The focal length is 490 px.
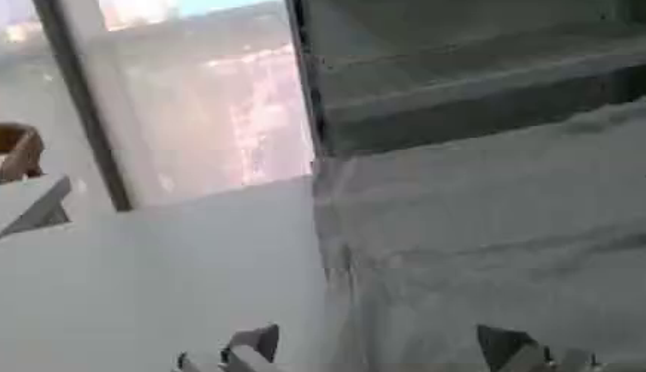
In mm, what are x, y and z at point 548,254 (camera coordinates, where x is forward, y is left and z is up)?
(295, -141, -43)

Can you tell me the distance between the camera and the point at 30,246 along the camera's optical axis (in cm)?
46.6

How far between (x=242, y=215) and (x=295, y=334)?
18.6 centimetres

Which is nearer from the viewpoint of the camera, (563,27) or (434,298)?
(434,298)

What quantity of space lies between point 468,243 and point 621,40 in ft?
3.551

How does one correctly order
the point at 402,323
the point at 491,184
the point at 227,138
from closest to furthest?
the point at 402,323 → the point at 491,184 → the point at 227,138

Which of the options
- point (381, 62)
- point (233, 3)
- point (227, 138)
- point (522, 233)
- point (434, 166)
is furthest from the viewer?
point (227, 138)

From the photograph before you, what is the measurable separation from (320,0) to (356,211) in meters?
1.033

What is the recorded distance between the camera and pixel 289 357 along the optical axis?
0.836 ft

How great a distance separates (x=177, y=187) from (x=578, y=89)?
51.67 inches

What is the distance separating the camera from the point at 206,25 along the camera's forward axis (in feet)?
4.998

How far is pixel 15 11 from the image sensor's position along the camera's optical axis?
1.514 meters

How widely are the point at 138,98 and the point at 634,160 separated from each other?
1.494 metres

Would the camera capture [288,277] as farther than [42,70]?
No

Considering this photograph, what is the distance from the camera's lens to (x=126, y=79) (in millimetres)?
1579

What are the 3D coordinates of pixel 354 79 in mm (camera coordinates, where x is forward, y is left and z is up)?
(1216, -81, 260)

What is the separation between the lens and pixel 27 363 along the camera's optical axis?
29.6 centimetres

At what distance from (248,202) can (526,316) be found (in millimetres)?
286

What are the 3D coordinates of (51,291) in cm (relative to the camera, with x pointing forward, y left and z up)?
(37.7, 20.6, -8.0)

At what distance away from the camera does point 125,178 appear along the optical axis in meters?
1.690

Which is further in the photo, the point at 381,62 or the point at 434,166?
the point at 381,62

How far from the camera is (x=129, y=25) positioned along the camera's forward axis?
1527mm

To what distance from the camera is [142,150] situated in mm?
1658
